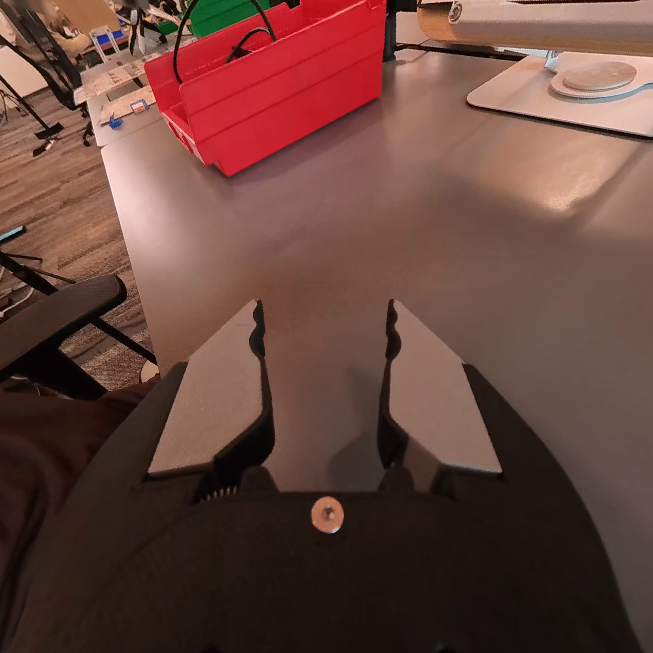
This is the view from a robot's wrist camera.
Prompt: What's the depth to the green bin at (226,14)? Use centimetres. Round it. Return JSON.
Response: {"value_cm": 93}

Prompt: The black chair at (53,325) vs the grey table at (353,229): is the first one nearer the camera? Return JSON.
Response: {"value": false}

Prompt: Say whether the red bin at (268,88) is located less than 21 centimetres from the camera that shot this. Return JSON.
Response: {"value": false}

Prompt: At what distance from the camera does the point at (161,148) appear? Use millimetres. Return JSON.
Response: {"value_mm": 488}

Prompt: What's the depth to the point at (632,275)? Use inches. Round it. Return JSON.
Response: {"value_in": 7}

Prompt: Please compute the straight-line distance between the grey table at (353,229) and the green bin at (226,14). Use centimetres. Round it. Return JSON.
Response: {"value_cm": 123}

